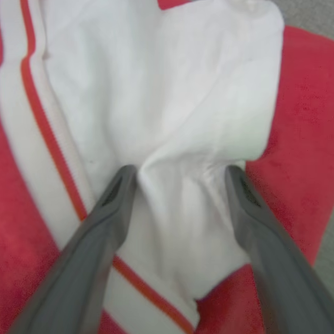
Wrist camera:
(1) What's the distance to point (256, 237) from the camera position in millimeters? Roughly is fine. Say it as you would aloud.
Solution: seventy-six millimetres
(2) What's the distance to point (108, 221) from the camera position in millimeters? Roughly is fine. Say it as you would aloud.
Solution: eighty-one millimetres
(3) What's the distance to point (73, 308) from the camera position in millimeters? Roughly is fine. Say it as you would aloud.
Solution: sixty-one millimetres
(4) What's the distance to point (102, 213) from the camera position in millimeters? Roughly is fine. Say it as you would aloud.
Solution: eighty-three millimetres
(5) What's the distance to point (246, 230) from the camera position in millimeters? Roughly is fine. Say it as you would aloud.
Solution: eighty-one millimetres
(6) What's the distance to point (101, 257) from the camera position in millimeters? Roughly is fine. Say it as you would aloud.
Solution: seventy-three millimetres
(7) Give me the depth of point (301, 265). Report lengths in millimeters. Roughly is fine. Say it as you would aloud.
Solution: sixty-six millimetres
(8) Checking: how far is point (101, 257) from point (246, 230) in millimeters? Roughly is fine. Say it as you would aloud.
Solution: forty-five millimetres
